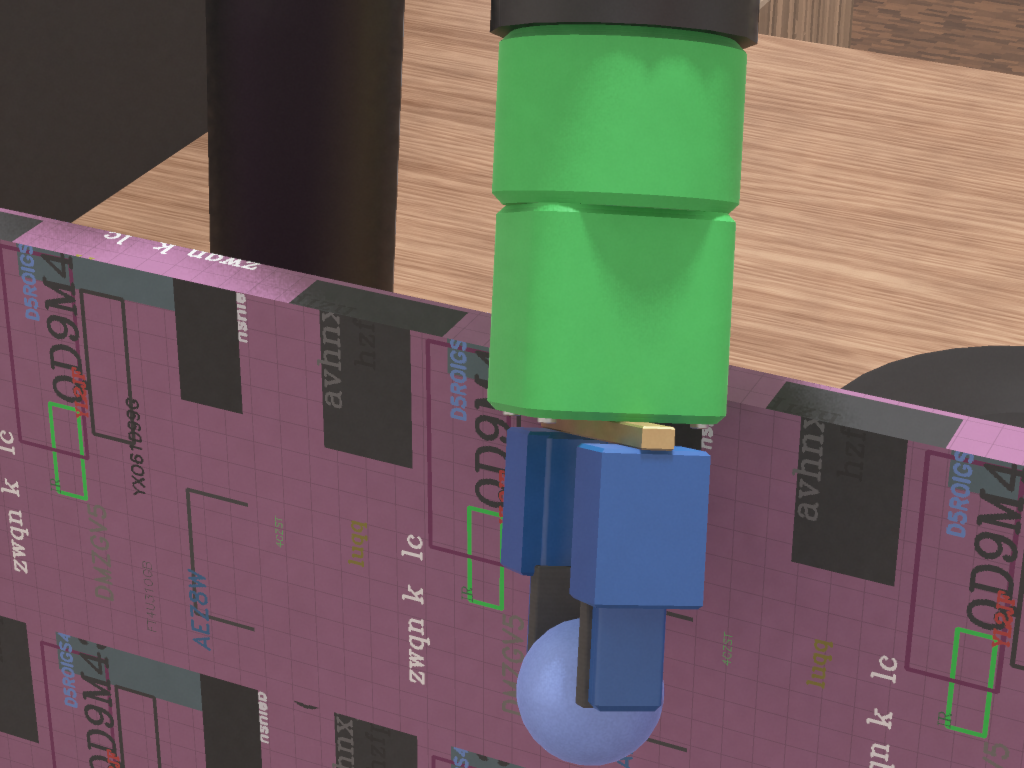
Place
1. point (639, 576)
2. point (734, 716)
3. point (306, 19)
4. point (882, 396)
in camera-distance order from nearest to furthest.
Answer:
point (639, 576) → point (734, 716) → point (306, 19) → point (882, 396)

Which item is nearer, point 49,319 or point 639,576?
point 639,576

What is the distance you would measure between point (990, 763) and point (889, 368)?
26.96 inches

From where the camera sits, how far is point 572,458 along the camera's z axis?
0.681 metres

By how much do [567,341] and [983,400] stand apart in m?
0.774

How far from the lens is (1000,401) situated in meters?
1.362

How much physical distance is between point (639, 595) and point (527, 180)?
0.364ft

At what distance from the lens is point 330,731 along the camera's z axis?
808 mm

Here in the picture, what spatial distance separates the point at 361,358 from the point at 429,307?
25mm

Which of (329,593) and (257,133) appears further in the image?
(257,133)

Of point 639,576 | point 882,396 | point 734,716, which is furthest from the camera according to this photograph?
point 882,396

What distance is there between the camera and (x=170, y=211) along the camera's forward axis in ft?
5.236

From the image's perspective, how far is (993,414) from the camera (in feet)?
4.442

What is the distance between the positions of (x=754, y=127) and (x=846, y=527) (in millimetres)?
1065

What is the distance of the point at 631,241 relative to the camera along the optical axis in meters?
0.631

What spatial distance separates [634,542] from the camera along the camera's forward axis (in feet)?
2.024

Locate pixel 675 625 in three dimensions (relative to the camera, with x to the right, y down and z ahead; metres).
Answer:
(0.049, 0.072, 0.728)

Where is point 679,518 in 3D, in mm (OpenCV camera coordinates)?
(42, 34, 620)

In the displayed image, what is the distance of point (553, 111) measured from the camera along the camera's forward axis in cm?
62.9

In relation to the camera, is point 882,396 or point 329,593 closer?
point 329,593

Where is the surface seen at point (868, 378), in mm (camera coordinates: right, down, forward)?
(198, -3, 1361)

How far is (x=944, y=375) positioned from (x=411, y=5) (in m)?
0.718

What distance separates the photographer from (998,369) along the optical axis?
138.0 cm
